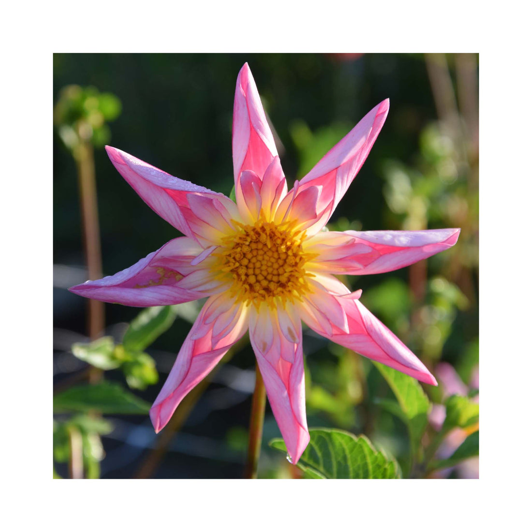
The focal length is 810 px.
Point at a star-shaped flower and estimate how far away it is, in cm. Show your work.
Position in the image: (265, 264)
Opposite edges: (108, 153), (434, 379)
Span in the image = sqrt((434 - 108)^2 + (379 - 153)^2) = 397 px
Physical span: about 11.1 cm
Distance = focal length * physical span / span in the image = 810 * 11.1 / 397 = 22.6 cm
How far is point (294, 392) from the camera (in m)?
0.219
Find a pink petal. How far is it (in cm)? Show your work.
Position in the image: (282, 376)
Opposite edges: (264, 305), (297, 461)
Span in the image = sqrt((297 - 264)^2 + (461 - 305)^2) = 159 px
Physical span: about 4.3 cm
Distance = focal length * physical span / span in the image = 810 * 4.3 / 159 = 21.9 cm
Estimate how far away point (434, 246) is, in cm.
21.8
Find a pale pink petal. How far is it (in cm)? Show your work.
Position in the image: (255, 149)
Opposite edges: (243, 66), (267, 217)
Span in the image = sqrt((267 - 243)^2 + (217 - 66)^2) = 153 px
Physical span: about 4.3 cm
Distance = focal length * physical span / span in the image = 810 * 4.3 / 153 = 22.8 cm
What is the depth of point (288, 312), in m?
0.241
